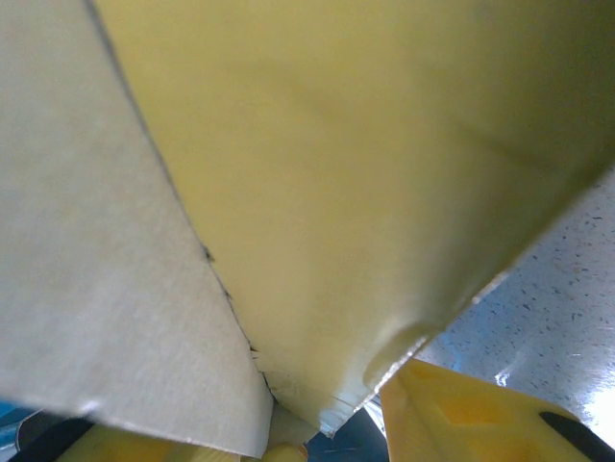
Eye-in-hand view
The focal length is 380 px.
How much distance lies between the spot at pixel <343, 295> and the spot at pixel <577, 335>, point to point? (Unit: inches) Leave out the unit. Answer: 7.7
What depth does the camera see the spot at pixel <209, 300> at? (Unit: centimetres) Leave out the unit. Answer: 6.4
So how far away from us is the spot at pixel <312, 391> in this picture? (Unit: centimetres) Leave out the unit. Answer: 9.6
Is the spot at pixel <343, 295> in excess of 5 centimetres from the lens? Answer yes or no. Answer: Yes.
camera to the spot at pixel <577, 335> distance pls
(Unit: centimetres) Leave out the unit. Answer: 19.6
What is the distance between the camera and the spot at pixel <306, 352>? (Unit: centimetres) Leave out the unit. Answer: 8.0
